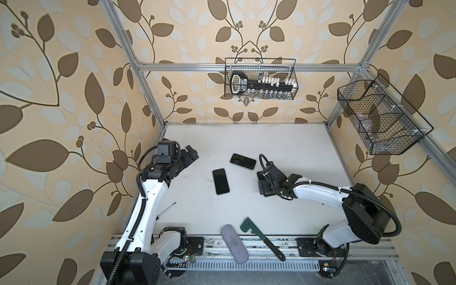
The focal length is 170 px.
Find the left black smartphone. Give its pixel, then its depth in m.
(221, 186), 0.925 m
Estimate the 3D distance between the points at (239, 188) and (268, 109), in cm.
56.3
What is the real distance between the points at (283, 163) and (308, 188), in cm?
46.3
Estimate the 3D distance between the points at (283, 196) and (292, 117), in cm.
72.3
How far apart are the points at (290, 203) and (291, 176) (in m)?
0.27
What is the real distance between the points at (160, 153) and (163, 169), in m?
0.07
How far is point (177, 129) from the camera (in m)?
1.22
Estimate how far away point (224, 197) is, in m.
0.90
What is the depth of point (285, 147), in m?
1.10
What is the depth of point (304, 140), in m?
1.13
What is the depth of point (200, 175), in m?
0.98
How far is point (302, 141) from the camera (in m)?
1.13
